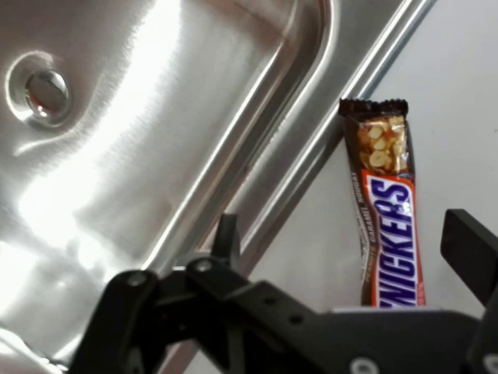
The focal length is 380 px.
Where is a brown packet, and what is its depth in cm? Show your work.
Location: (377, 139)
Edges: (356, 205), (414, 199)
Span in pixels = sqrt((414 - 356)^2 + (205 - 199)^2) = 58 px
Physical span ≈ 2.9 cm
Depth = focal length * physical span / span in pixels = 380 * 2.9 / 58 = 19.0 cm
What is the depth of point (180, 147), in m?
0.334
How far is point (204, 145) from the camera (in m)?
0.325
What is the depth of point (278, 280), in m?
0.227
